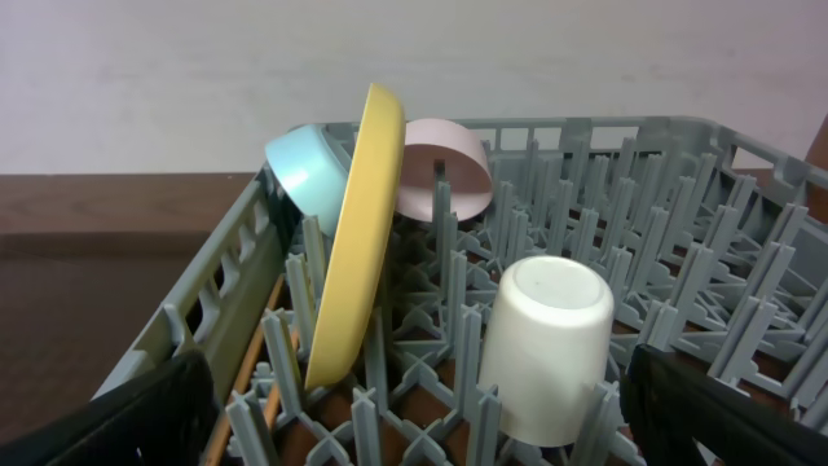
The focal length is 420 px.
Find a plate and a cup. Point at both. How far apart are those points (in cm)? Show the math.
Plate: at (356, 233), depth ≈ 18.2 cm
Cup: at (544, 343), depth ≈ 20.3 cm
Offset across the image ≈ 10.3 cm
Depth offset = 20.3 - 18.2 = 2.1 cm
Total distance = sqrt(offset across the image^2 + depth offset^2) = sqrt(10.3^2 + 2.1^2) = 10.5 cm
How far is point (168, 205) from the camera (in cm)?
53.7
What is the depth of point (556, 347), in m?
0.20
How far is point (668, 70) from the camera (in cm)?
54.4
